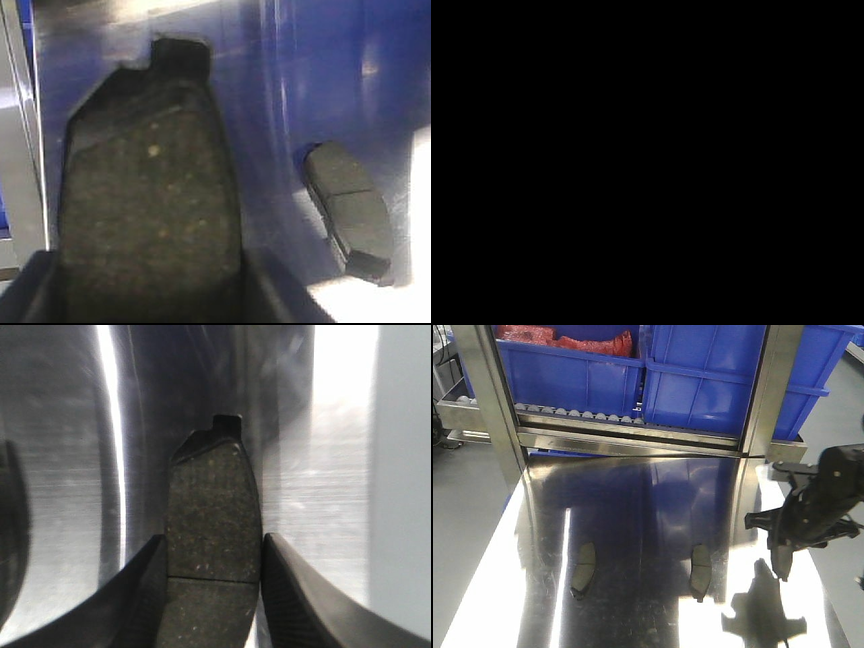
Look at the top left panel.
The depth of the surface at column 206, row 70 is 110 mm.
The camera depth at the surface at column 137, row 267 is 107 mm.
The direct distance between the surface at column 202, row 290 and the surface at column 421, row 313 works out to 280 mm.
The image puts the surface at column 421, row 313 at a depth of 360 mm.
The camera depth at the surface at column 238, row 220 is 111 mm.
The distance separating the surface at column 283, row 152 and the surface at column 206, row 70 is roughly 339 mm.
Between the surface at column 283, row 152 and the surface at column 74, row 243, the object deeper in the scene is the surface at column 283, row 152.
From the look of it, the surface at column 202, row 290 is 110 mm from the camera.
